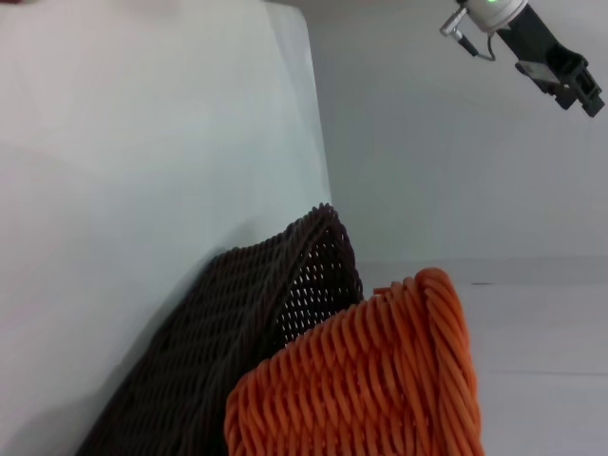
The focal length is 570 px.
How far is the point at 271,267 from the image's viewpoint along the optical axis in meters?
0.340

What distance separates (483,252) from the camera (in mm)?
1186

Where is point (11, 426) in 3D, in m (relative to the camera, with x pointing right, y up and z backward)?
(-0.137, -0.090, -0.266)

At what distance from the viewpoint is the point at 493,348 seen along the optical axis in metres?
0.942

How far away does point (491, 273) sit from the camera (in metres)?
1.160

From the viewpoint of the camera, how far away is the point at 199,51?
1.434 ft

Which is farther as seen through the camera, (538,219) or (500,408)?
(538,219)

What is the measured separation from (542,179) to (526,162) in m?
0.043

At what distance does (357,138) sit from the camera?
1.208 m

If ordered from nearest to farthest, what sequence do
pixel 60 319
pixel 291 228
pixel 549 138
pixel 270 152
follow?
pixel 60 319, pixel 291 228, pixel 270 152, pixel 549 138

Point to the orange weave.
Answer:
(379, 381)

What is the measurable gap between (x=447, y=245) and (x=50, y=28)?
1008mm

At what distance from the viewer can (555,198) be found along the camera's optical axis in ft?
3.610

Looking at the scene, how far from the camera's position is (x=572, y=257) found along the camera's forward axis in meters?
1.133

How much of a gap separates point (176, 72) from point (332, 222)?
15.7 centimetres

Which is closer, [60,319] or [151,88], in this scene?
[60,319]

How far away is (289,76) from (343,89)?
23.76 inches

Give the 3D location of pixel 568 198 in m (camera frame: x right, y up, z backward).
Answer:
(0.485, 0.059, -1.092)
